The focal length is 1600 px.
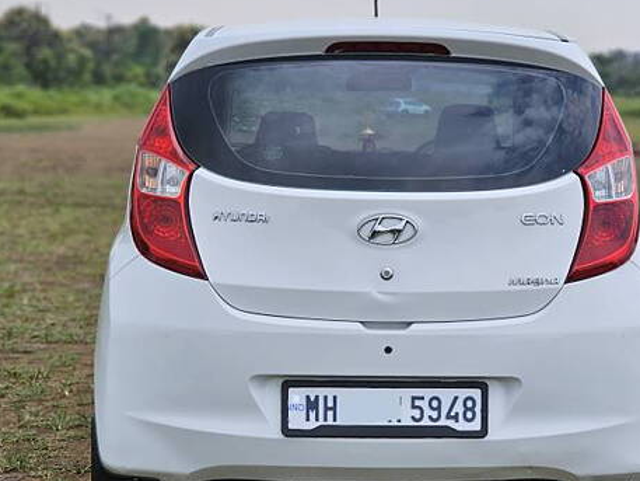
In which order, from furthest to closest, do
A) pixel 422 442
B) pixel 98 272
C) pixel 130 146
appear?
1. pixel 130 146
2. pixel 98 272
3. pixel 422 442

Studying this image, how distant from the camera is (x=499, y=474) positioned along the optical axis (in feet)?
13.9

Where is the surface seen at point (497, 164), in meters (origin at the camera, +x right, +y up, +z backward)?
(0.48, 0.20, -4.30)

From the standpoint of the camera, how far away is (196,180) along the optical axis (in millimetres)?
4274

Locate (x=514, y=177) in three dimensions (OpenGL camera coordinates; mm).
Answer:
(522, 169, -4275)

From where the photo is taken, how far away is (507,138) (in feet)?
14.2

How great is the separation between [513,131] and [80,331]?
4925mm

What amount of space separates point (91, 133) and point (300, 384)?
3657 cm

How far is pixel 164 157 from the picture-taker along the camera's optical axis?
4.36 metres

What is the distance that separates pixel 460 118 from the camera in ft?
14.3

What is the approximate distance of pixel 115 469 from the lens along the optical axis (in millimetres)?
4303

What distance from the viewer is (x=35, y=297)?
1012 cm

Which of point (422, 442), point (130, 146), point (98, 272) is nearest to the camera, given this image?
point (422, 442)

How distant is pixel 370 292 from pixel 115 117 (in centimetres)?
5944

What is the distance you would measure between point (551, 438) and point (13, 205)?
13.6 m

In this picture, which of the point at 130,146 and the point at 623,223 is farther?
the point at 130,146

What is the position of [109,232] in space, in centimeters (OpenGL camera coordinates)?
(-193, 8, -1469)

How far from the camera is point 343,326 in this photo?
13.6 feet

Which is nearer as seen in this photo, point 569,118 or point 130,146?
point 569,118

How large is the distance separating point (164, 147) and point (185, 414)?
729 millimetres

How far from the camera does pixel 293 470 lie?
165 inches

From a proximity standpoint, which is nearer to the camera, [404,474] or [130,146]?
[404,474]

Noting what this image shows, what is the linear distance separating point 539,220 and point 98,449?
1.35 metres
